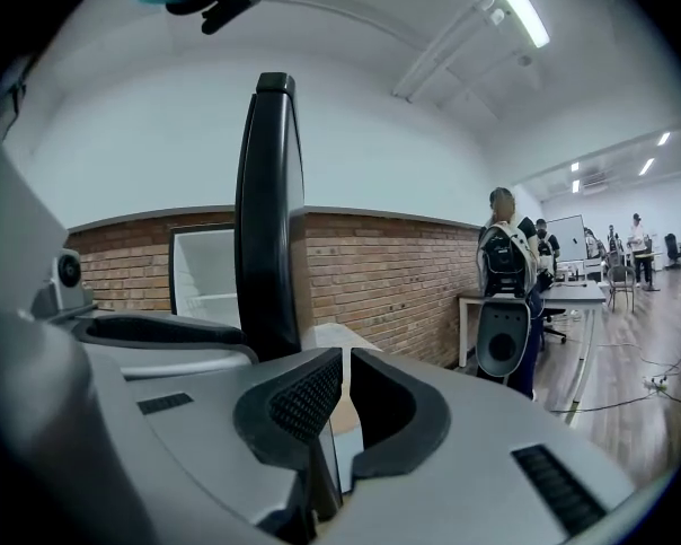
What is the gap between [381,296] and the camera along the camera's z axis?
1151 mm

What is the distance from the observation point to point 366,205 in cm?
100.8

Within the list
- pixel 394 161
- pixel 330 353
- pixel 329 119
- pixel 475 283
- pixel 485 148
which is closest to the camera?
pixel 330 353

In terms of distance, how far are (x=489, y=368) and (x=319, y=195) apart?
1.408 meters

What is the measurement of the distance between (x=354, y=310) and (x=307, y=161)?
0.953 m

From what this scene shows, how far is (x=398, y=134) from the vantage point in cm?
115.6

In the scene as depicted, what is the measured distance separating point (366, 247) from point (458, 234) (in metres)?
1.140

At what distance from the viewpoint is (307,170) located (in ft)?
2.881

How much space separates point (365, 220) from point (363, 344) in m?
0.802

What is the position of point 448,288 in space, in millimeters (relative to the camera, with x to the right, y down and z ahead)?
(992, 154, 1415)

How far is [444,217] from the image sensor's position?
1.287 metres

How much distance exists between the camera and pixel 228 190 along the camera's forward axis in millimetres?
720

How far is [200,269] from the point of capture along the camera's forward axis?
21.35 inches

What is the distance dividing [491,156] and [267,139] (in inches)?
137.12

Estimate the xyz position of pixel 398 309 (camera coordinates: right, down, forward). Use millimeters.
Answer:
(422, 275, 1197)

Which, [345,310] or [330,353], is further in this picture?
[345,310]

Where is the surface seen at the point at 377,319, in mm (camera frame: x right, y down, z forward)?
(248, 324, 1130)

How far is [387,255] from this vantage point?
3.880ft

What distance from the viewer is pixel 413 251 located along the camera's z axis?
1.277m

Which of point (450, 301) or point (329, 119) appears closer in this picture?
point (329, 119)

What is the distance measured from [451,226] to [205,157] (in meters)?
2.026

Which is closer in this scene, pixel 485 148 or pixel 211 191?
pixel 211 191

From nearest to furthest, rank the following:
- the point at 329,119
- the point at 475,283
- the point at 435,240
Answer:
the point at 329,119, the point at 435,240, the point at 475,283
